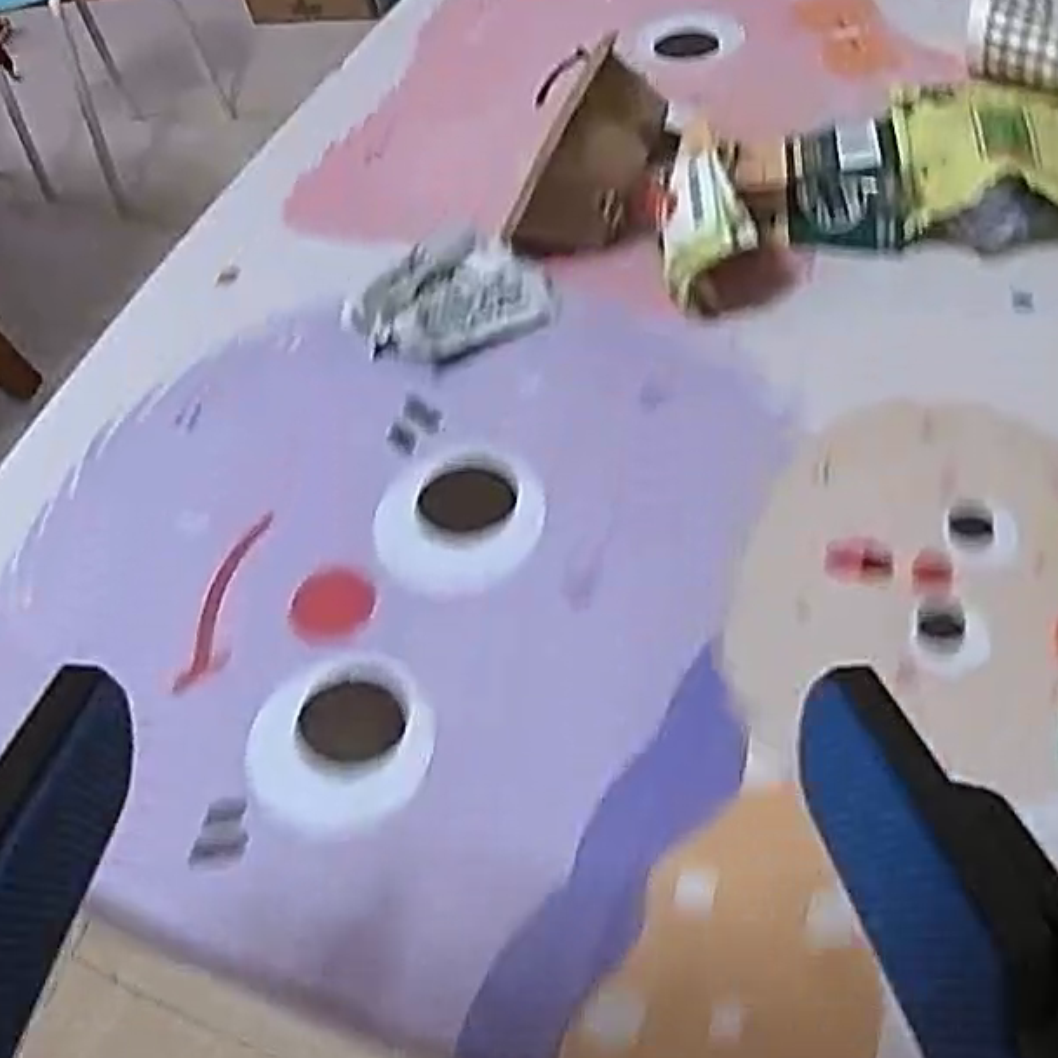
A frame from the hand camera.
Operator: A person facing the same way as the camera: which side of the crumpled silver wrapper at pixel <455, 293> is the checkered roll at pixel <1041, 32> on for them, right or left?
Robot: right
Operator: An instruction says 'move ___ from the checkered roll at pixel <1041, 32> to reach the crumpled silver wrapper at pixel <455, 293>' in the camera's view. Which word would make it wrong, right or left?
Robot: right
